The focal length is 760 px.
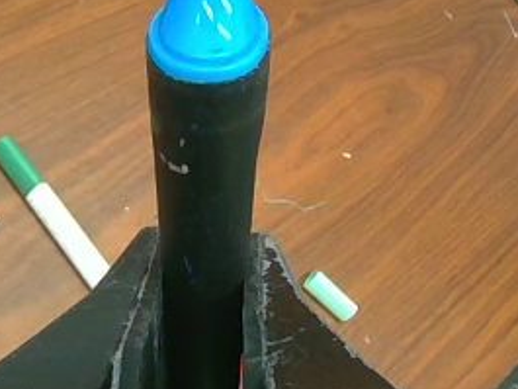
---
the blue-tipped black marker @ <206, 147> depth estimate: 99 millimetres.
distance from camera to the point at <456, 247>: 481 millimetres.
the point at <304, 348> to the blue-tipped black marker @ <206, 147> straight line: 28 millimetres.
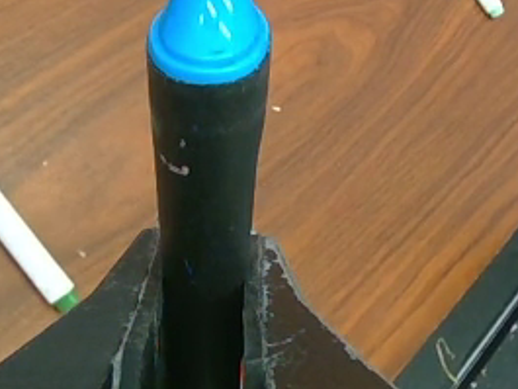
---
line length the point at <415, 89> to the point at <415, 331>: 167 millimetres.
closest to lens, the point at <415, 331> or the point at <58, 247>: The point at <58, 247>.
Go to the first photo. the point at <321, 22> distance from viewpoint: 497 millimetres.
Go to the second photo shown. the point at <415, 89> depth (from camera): 521 millimetres.
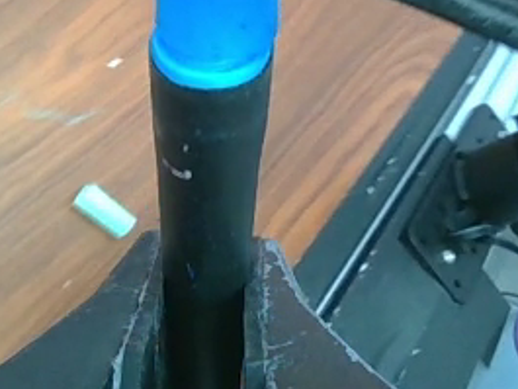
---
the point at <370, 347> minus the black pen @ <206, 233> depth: 376 millimetres.
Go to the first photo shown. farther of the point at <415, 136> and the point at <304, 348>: The point at <415, 136>.
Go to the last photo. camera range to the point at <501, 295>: 587 millimetres.
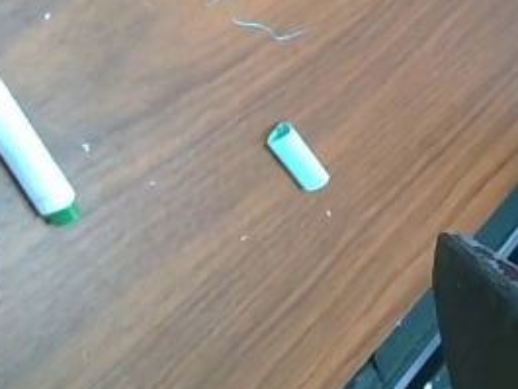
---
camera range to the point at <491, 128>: 423 millimetres.
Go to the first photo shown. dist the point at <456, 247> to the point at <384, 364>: 97 millimetres.
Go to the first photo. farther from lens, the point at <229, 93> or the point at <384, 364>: The point at <384, 364>.
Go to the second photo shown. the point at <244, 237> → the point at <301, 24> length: 386 millimetres.
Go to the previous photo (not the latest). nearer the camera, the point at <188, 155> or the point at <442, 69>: The point at <188, 155>.
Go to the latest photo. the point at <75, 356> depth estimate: 265 millimetres.
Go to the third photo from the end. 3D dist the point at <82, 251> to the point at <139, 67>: 107 millimetres.
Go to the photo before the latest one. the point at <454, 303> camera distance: 548 millimetres.
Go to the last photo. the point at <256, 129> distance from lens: 315 millimetres.
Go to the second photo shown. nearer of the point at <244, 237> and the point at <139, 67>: The point at <244, 237>.
